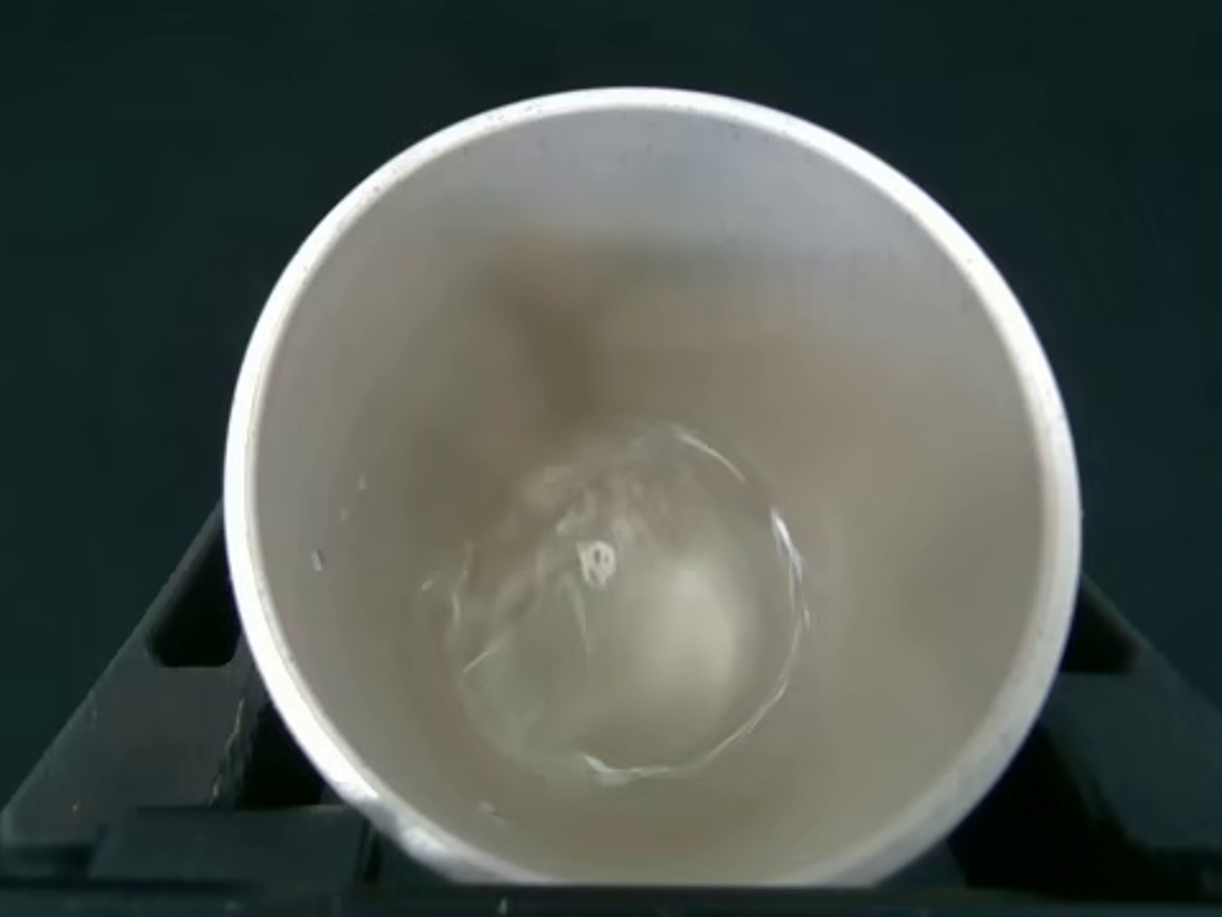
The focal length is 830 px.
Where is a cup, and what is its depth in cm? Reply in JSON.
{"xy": [632, 253], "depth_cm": 10.1}
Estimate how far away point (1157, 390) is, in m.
0.199
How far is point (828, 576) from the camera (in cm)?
11.2
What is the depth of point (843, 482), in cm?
10.6
